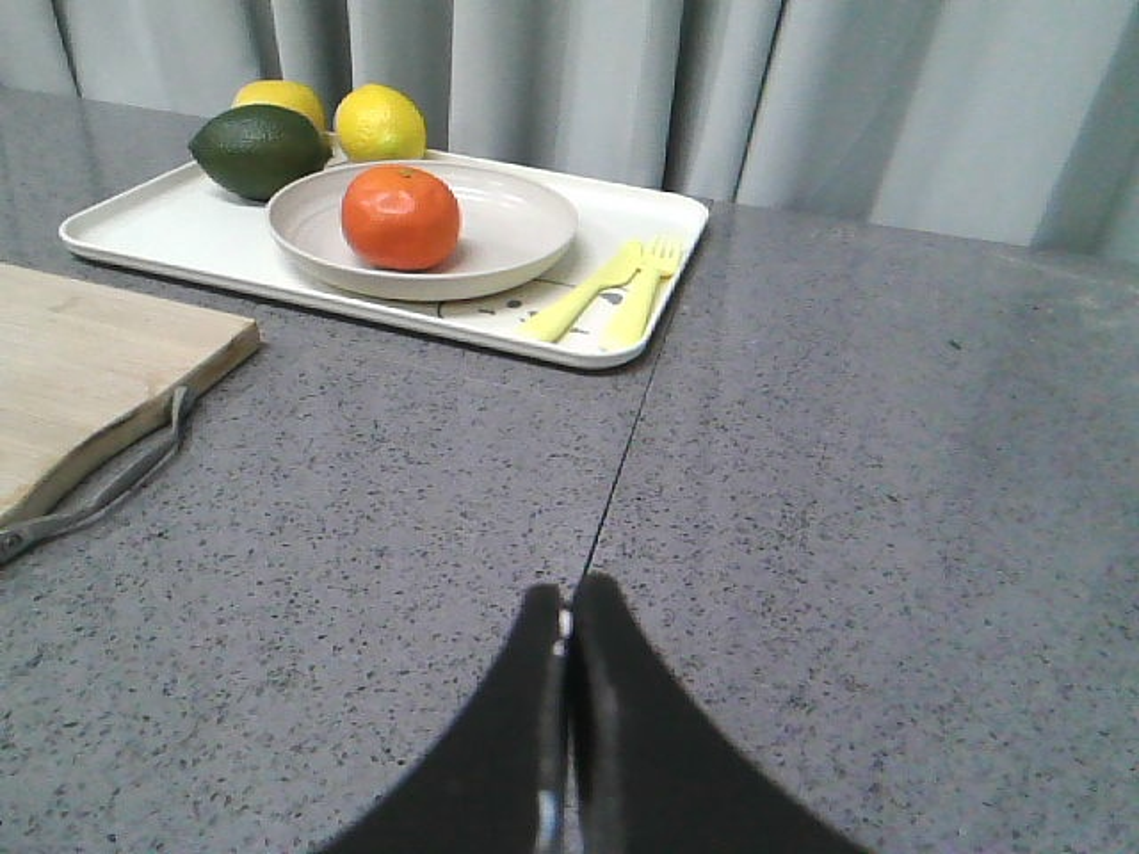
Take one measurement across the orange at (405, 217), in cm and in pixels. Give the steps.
Real size ≈ 7.0 cm
Opposite edges: (342, 217), (460, 217)
Size in the image = 460 - 342 = 118 px
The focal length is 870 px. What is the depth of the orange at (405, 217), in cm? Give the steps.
Depth = focal length × real size / size in the image = 870 × 7.0 / 118 = 51.6 cm
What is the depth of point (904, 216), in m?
0.716
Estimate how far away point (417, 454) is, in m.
0.408
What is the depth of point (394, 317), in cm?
49.6
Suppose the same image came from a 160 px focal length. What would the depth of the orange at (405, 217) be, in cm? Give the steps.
Depth = focal length × real size / size in the image = 160 × 7.0 / 118 = 9.5 cm
